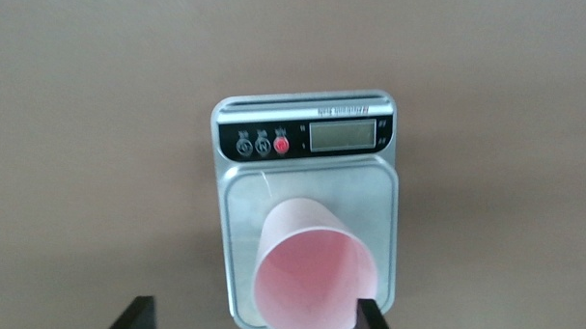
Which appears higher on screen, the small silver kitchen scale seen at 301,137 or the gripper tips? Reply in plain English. In the picture, the small silver kitchen scale seen at 301,137 appears higher than the gripper tips.
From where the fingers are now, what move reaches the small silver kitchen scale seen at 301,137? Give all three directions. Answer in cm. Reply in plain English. Should be 2.7 cm right, 7.5 cm up and 14.3 cm forward.
